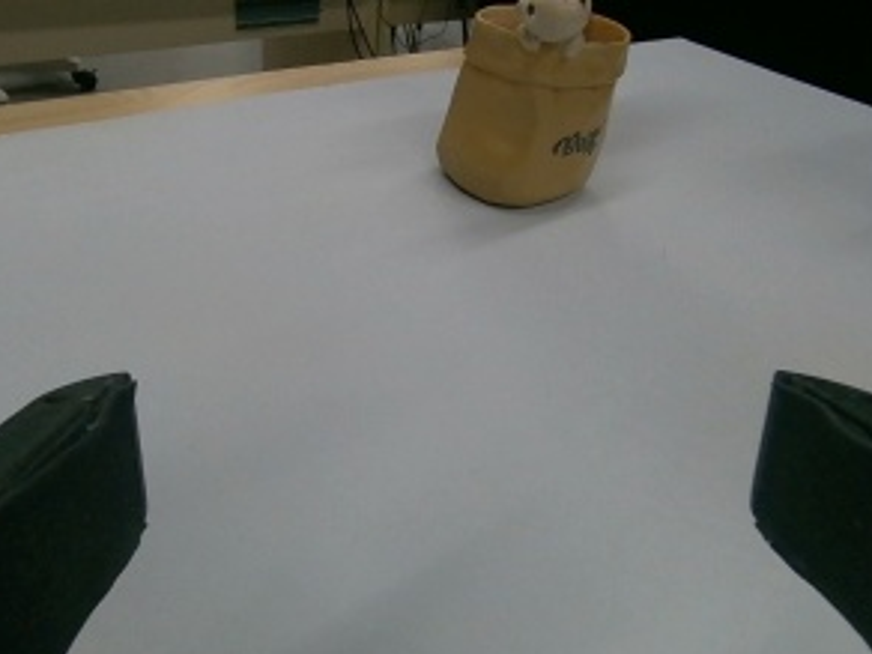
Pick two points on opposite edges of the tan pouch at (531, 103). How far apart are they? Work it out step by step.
Physical size ~ 7.3 cm
Endpoints: (501, 205), (549, 45)
Size in pixels = sqrt((549 - 501)**2 + (205 - 45)**2) = 167 px
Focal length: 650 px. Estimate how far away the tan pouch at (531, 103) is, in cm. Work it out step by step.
Depth = focal length * physical size / size in pixels = 650 * 7.3 / 167 = 28.4 cm
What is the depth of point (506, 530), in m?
0.180
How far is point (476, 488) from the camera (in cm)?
19.1
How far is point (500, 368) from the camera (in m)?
0.232
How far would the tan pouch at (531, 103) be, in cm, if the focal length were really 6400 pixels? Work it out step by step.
Depth = focal length * physical size / size in pixels = 6400 * 7.3 / 167 = 279.8 cm
